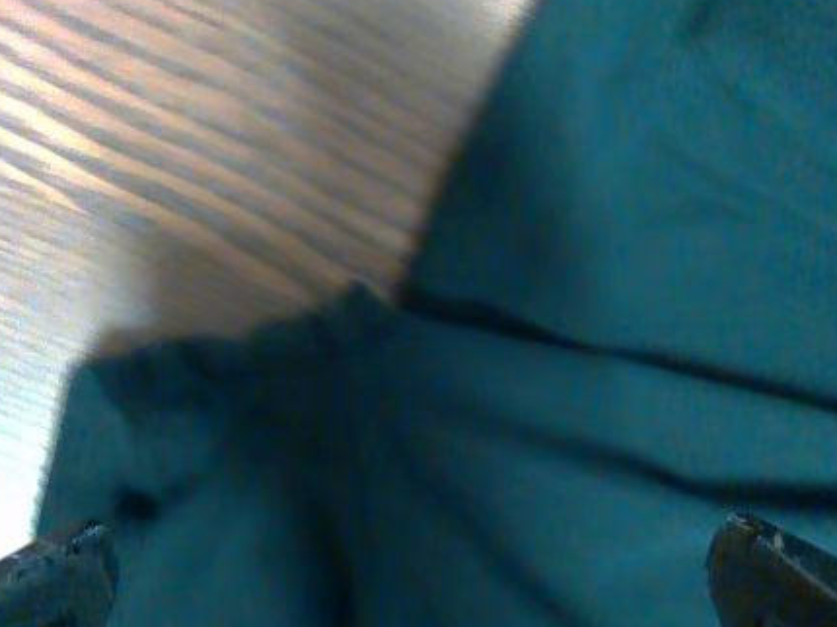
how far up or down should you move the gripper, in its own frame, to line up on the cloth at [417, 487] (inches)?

down by 2.8 inches

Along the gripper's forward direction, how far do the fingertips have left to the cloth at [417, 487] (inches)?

3.9 inches

